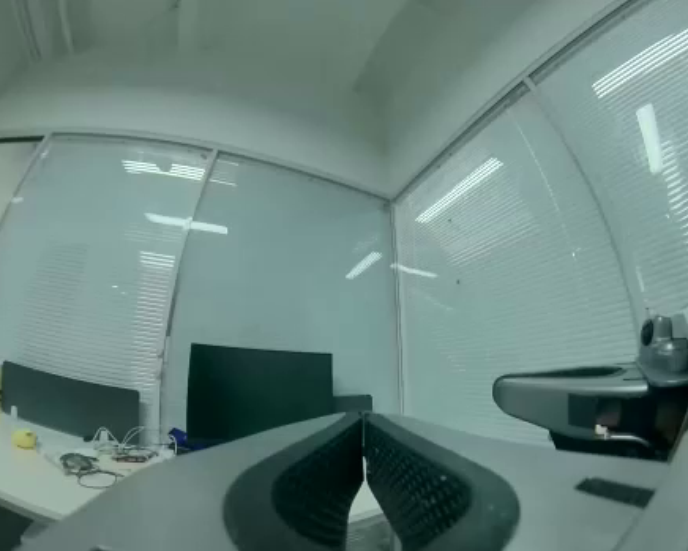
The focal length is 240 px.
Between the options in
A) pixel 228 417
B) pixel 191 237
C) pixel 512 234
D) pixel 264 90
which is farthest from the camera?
pixel 264 90

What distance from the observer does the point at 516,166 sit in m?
0.888

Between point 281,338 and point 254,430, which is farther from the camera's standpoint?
point 281,338

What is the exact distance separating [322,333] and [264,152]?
3.916 ft

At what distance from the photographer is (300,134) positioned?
5.326ft

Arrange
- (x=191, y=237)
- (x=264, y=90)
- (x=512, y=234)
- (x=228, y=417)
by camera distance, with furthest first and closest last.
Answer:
(x=264, y=90)
(x=191, y=237)
(x=512, y=234)
(x=228, y=417)

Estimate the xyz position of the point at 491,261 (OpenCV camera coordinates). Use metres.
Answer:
(0.649, -0.073, 0.943)

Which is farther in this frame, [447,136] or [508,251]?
[447,136]

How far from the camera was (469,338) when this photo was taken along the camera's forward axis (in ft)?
3.173

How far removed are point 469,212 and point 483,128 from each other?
507 millimetres

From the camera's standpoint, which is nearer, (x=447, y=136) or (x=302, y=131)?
(x=447, y=136)

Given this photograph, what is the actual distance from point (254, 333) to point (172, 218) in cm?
73.3

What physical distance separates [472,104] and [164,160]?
6.040ft

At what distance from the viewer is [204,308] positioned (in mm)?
1032

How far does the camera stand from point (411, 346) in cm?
130.7

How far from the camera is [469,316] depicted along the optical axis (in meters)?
0.995

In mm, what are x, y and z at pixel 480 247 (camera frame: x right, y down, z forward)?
(633, -143, 1011)

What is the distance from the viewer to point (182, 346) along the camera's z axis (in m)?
0.935

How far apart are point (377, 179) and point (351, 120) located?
652 mm

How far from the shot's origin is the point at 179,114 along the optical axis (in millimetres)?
1282

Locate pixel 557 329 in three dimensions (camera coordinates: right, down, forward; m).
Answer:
(0.744, 0.174, 0.634)

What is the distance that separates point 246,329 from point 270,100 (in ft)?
5.603

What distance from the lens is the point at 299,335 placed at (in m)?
1.161
